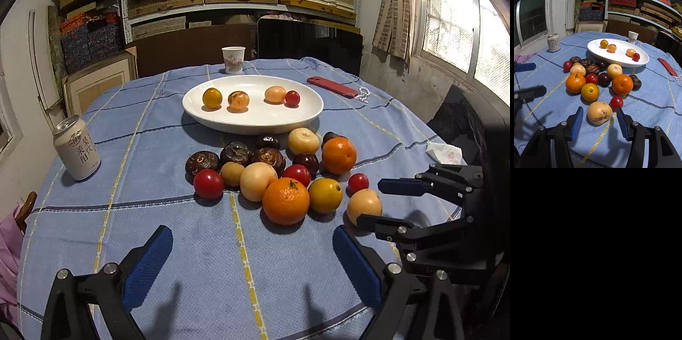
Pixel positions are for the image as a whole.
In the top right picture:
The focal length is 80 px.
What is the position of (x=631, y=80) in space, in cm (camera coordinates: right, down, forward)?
(7.0, -0.7, 15.7)

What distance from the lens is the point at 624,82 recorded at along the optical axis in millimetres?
153

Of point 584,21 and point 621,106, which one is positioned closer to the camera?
point 621,106

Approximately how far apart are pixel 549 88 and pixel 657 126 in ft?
0.774

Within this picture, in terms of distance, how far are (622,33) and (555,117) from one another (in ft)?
4.677

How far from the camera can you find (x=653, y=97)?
0.174m

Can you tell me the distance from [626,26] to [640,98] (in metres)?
1.340

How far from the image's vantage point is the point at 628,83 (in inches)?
6.00

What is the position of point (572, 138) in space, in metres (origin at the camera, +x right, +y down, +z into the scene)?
(-0.024, 0.051, 0.059)

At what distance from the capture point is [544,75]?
0.715ft

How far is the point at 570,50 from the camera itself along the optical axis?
33.6cm

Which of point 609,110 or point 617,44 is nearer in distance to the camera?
point 609,110

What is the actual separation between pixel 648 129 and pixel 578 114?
88 millimetres

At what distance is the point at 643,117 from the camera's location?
0.138 metres

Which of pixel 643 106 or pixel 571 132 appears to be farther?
pixel 643 106

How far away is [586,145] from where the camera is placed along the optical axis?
0.338ft

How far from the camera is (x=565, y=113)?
0.140 metres

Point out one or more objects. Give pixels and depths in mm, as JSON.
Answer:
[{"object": "blue checked tablecloth", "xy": [657, 90], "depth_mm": 191}, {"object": "white plate", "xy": [620, 61], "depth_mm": 205}, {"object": "pale yellow fruit", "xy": [599, 112], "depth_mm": 115}]
